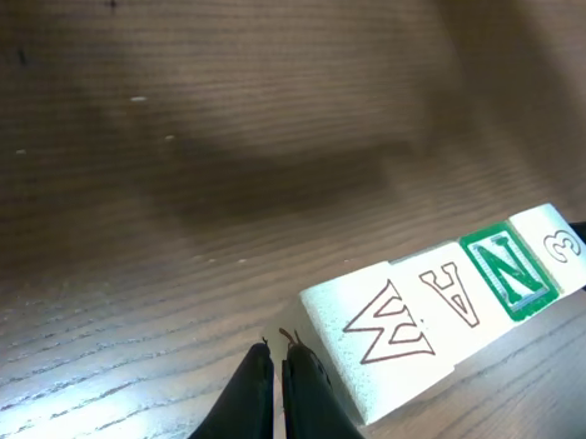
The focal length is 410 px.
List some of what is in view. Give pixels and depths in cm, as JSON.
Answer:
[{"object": "blocks", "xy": [446, 297], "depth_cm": 10.6}]

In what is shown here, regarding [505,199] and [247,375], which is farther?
[505,199]

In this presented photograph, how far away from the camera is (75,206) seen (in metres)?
0.138

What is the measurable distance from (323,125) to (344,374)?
0.139 m

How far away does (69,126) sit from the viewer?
13.8 centimetres

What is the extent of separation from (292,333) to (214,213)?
83mm

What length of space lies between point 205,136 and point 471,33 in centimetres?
20.5

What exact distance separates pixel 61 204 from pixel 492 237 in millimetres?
141

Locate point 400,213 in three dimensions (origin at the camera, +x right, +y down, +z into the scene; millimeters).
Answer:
(59, -3, 228)

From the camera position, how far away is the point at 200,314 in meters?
0.163

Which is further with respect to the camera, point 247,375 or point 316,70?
point 316,70

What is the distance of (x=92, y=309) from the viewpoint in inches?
5.53

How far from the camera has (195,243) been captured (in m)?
0.162

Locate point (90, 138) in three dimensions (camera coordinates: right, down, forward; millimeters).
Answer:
(-72, -29, 141)

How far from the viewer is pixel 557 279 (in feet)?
0.424

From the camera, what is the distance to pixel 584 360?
13.61 inches

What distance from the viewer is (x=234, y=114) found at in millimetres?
173

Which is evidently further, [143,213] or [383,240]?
[383,240]
